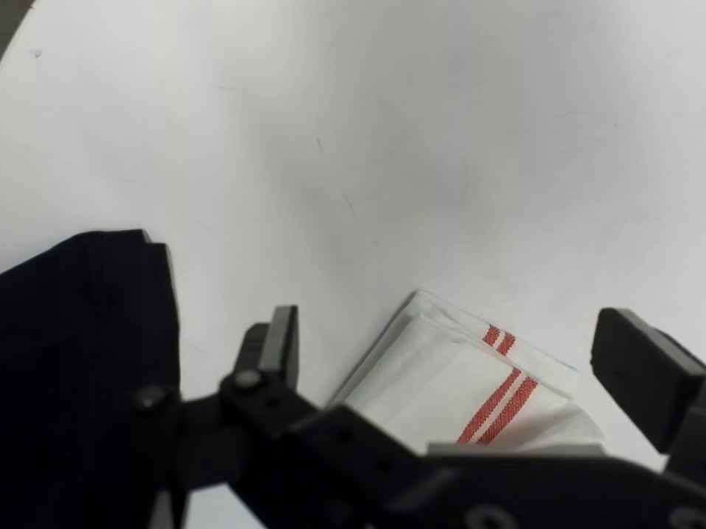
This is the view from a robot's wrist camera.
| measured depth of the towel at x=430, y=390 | 0.388 m. |
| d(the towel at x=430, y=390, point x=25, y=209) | 0.327 m. |
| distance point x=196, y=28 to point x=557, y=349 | 0.351 m. |
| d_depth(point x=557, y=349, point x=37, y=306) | 0.080 m. |
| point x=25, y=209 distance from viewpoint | 0.398 m. |
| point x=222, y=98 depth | 0.376 m. |
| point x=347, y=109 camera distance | 0.369 m. |
